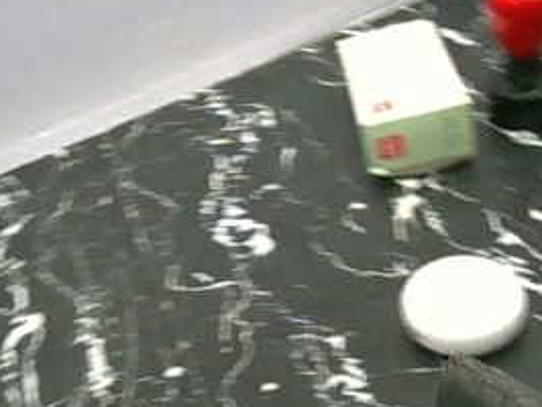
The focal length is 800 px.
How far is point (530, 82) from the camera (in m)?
0.424
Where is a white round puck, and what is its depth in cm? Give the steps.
Pixel: (467, 300)
Opposite edges: (400, 305), (528, 305)
Size in the image = 528 - 400 = 128 px
Actual size ≈ 5.1 cm
Depth = focal length · actual size / size in the image = 800 · 5.1 / 128 = 31.9 cm
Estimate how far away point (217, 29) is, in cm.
59.2
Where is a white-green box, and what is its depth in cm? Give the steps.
Pixel: (412, 104)
Opposite edges: (354, 112), (465, 85)
Size in the image = √((465 - 354)² + (112 - 85)²) = 114 px
Actual size ≈ 5.8 cm
Depth = focal length · actual size / size in the image = 800 · 5.8 / 114 = 40.7 cm
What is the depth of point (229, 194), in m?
0.468
